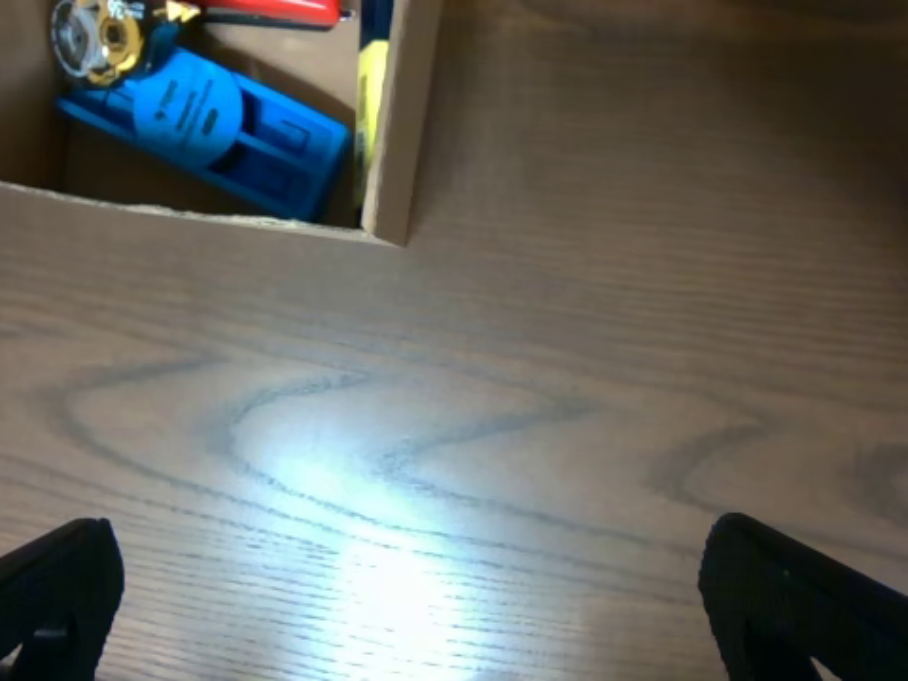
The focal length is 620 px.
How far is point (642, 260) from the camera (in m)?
0.300
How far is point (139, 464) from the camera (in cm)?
33.9
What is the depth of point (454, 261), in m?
0.310
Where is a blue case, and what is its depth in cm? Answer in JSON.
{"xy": [192, 112], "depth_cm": 28.6}
